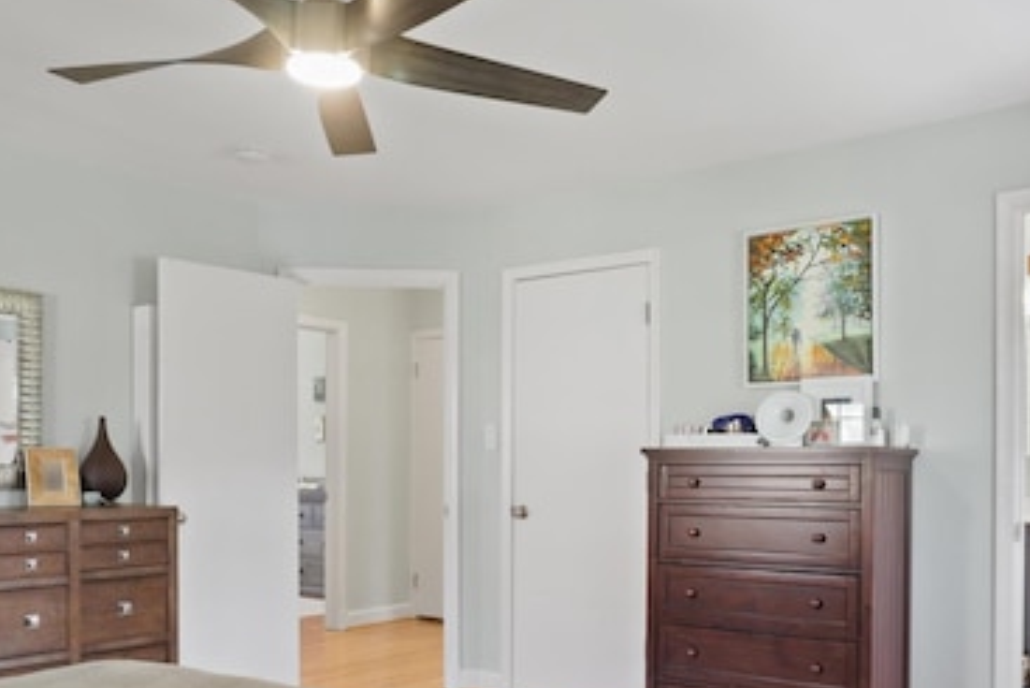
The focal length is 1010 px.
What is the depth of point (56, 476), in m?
4.023
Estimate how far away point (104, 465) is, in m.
4.148
